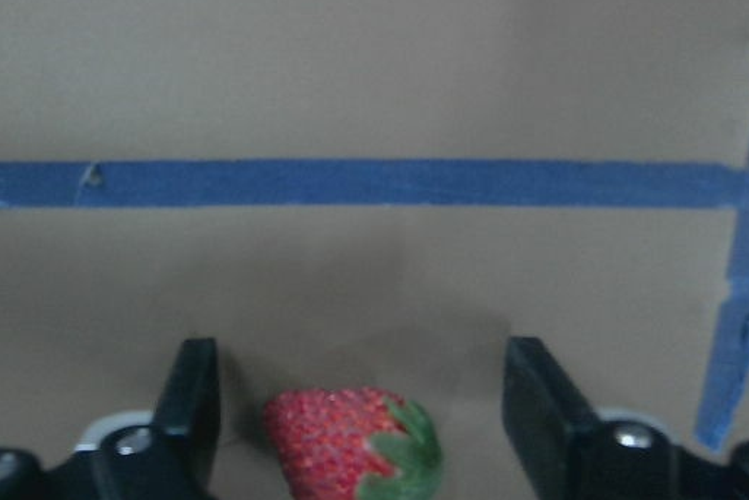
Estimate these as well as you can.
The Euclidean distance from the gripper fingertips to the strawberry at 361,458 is 3.2 centimeters.
